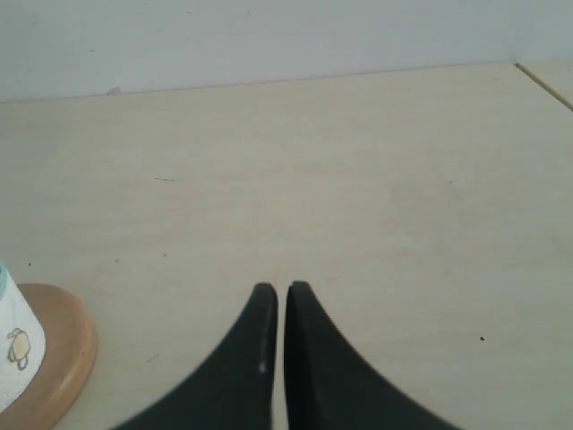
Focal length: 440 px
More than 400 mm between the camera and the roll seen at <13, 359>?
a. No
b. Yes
a

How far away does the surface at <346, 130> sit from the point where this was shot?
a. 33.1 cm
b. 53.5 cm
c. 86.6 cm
b

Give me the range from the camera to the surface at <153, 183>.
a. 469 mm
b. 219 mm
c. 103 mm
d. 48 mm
a

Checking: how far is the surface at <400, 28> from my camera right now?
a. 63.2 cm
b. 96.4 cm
a

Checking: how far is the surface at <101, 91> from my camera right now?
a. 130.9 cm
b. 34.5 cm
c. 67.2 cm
c

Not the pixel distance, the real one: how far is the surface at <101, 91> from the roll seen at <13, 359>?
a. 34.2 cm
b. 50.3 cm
b

